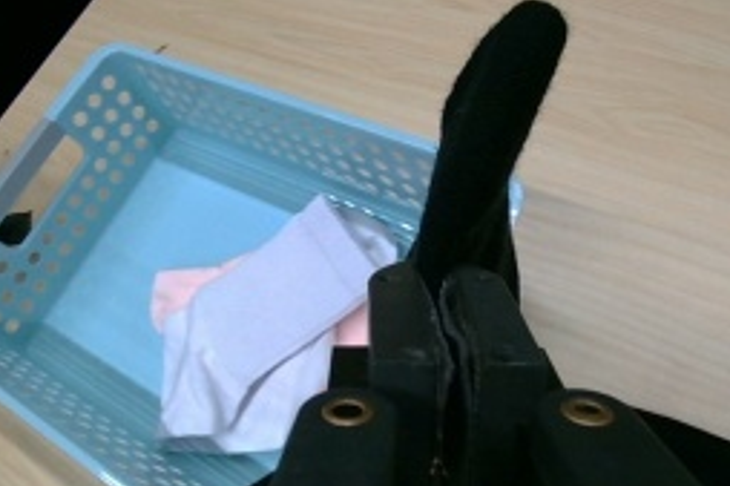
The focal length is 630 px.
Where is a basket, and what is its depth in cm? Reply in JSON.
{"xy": [214, 156], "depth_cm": 44.2}
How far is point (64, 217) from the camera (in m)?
0.411
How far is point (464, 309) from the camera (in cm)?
9.0
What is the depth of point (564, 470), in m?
0.063
